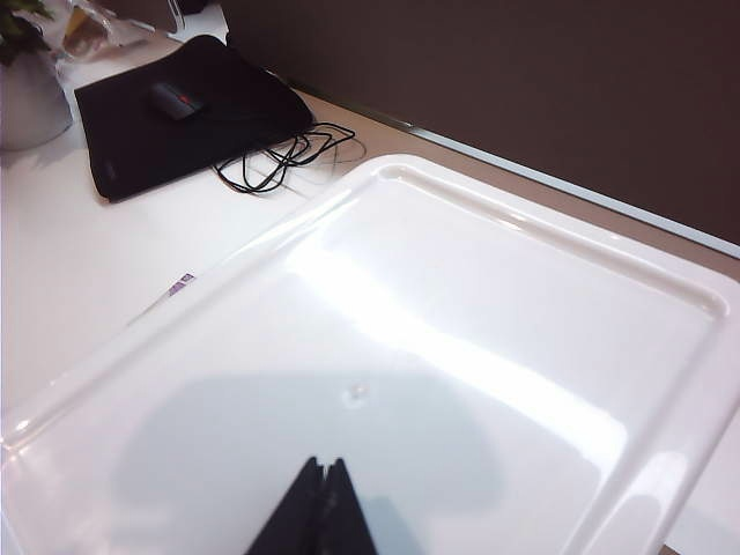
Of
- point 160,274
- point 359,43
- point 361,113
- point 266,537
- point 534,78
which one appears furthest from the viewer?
point 361,113

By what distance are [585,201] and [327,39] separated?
1.185 feet

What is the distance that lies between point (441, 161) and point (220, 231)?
0.260 meters

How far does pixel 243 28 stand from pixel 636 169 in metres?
0.586

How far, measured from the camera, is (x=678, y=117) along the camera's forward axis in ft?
1.291

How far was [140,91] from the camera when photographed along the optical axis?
804mm

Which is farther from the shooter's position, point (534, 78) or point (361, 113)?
point (361, 113)

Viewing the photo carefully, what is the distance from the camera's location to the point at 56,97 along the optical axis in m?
0.779

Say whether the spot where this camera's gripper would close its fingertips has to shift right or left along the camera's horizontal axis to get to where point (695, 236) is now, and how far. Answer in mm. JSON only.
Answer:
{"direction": "right", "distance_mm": 285}

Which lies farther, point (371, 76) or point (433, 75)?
point (371, 76)

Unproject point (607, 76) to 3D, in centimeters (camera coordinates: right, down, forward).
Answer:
(18.1, -15.5, 41.3)

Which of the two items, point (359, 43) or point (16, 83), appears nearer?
point (359, 43)

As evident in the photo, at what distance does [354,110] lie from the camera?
69.6cm

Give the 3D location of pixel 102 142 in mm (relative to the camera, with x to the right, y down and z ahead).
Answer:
(-371, -180, 714)

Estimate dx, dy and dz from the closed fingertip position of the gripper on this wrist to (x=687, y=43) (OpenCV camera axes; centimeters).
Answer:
(21.9, -19.4, 26.1)

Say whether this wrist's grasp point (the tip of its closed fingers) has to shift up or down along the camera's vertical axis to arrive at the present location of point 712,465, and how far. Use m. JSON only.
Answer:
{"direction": "down", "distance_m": 0.083}

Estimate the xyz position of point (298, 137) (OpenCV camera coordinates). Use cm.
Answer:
(-10.2, -18.2, 69.0)

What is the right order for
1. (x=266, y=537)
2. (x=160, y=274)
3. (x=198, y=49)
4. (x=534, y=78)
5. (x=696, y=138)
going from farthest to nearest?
1. (x=198, y=49)
2. (x=160, y=274)
3. (x=534, y=78)
4. (x=696, y=138)
5. (x=266, y=537)

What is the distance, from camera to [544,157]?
0.514 meters

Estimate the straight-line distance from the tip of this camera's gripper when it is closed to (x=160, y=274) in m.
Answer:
0.497

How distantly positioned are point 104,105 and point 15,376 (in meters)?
0.477

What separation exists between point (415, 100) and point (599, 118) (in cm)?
21.8

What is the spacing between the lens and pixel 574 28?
0.407 meters

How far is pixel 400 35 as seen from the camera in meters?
0.547

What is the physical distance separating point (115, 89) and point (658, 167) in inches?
30.63

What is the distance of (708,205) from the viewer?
1.390 ft

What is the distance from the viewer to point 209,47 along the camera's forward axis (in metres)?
0.872
